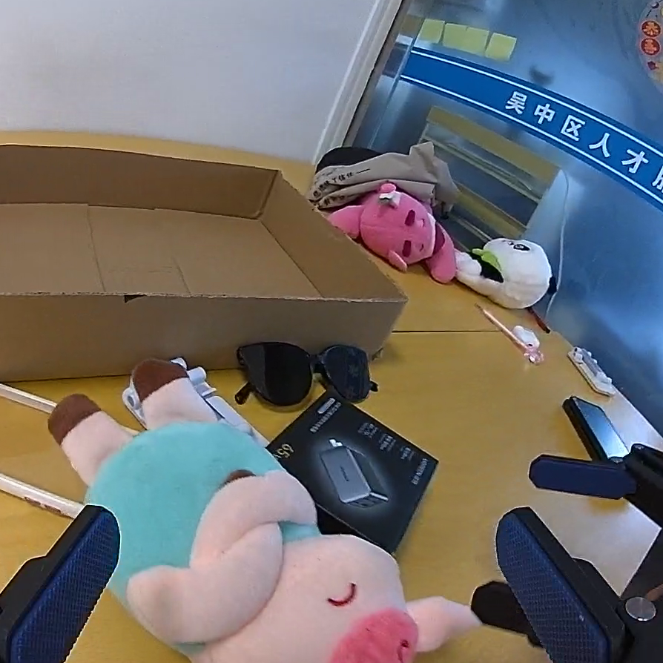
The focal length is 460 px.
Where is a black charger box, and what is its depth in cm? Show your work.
Location: (360, 470)
Endpoints: (282, 432), (412, 517)
Apparent size = sqrt((412 - 282)**2 + (517 - 432)**2) = 155 px
Real size ~ 9.6 cm
Distance = focal length * real size / apparent size = 460 * 9.6 / 155 = 28.5 cm
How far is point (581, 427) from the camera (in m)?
0.518
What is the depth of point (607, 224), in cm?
72.4
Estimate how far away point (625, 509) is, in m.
0.430
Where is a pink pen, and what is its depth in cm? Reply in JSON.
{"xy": [515, 333], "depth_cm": 68.3}
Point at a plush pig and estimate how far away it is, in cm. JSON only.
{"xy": [256, 570], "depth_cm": 15.3}
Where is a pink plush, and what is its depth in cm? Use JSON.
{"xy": [404, 229], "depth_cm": 68.7}
